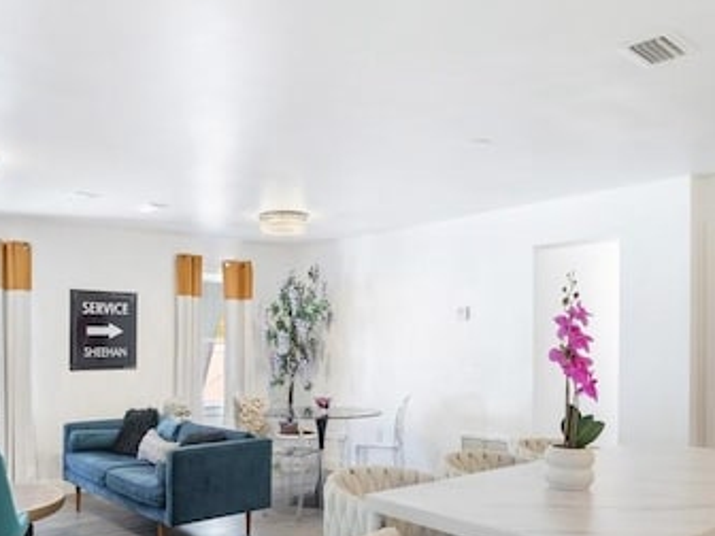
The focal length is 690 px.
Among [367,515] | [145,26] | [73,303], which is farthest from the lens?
[73,303]

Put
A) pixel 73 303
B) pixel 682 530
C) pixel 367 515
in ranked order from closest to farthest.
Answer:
pixel 682 530 < pixel 367 515 < pixel 73 303

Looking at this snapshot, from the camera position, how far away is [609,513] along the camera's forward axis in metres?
1.81

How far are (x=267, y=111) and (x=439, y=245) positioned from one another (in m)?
3.47

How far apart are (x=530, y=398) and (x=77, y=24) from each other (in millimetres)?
4459

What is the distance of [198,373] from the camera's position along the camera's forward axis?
23.0 ft

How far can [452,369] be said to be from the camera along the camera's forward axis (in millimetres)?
6360

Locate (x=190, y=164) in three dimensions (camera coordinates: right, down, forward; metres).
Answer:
(-1.05, -0.62, 4.31)

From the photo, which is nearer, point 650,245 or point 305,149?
point 305,149

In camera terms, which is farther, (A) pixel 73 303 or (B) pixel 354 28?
(A) pixel 73 303

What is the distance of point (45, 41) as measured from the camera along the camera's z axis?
2.57 m

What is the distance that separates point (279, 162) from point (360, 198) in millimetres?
1253

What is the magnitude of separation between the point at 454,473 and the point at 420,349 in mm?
3885

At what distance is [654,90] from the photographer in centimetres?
330

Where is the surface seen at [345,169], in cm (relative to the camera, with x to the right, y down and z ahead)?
(-9, -61, 456)

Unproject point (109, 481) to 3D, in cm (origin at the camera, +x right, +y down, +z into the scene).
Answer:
(-189, 163, 495)

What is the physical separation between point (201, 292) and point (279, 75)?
4523mm

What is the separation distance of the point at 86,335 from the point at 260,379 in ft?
6.85

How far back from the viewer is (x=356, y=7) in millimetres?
2429

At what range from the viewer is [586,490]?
2.09 meters

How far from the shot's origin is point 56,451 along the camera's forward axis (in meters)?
6.02

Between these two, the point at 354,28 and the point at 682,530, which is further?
the point at 354,28

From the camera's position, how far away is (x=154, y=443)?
5147 mm
